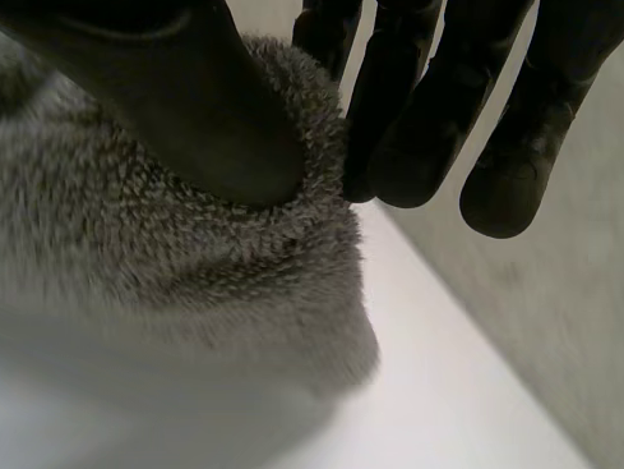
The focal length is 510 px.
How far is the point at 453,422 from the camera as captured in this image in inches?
17.79

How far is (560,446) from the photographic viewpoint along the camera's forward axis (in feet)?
1.749

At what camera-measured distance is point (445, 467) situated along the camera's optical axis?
0.402m

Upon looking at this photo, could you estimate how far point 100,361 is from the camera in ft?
1.056

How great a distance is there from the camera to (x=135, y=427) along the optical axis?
305 mm

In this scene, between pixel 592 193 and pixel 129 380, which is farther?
pixel 592 193

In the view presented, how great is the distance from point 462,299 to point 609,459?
234 millimetres

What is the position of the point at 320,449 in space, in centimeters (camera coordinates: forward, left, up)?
(35.3, -0.7, -15.1)

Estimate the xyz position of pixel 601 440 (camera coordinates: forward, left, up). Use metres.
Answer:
(0.535, -0.321, -0.228)

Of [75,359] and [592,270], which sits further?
[592,270]

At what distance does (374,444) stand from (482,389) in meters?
0.191

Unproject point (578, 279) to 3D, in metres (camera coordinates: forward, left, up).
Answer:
(0.550, -0.301, -0.050)

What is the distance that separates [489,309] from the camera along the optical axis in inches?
23.71

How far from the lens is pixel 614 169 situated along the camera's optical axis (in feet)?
1.743

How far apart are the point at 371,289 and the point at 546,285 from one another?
21.1 cm

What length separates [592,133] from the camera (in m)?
0.544

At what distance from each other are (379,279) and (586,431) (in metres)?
0.290

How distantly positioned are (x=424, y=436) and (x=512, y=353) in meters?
0.226

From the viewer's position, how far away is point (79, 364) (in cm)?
31.3

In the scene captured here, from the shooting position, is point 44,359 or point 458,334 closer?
point 44,359

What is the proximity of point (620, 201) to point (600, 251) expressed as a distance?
5.8 cm
